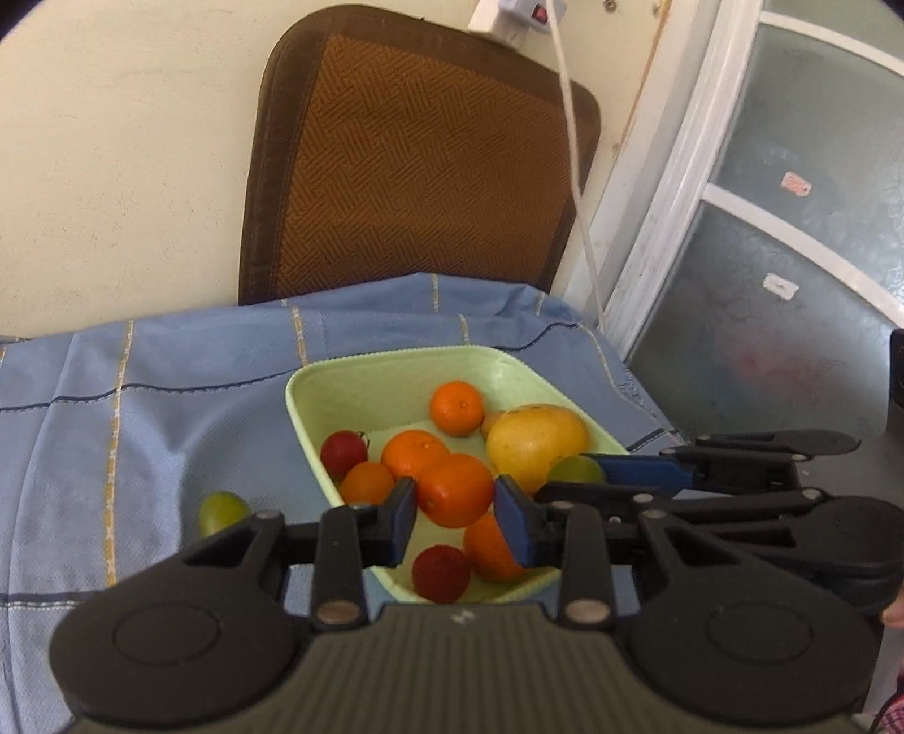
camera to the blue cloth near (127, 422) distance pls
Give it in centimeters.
Approximately 21.4 centimeters.
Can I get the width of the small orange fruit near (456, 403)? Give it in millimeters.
The small orange fruit near (456, 403): about 38 millimeters.
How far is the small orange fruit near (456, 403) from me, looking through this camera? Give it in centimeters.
28.2 centimeters.
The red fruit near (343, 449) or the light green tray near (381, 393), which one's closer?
The closer one is the red fruit.
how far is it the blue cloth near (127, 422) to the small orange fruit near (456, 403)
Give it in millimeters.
roughly 230 millimeters
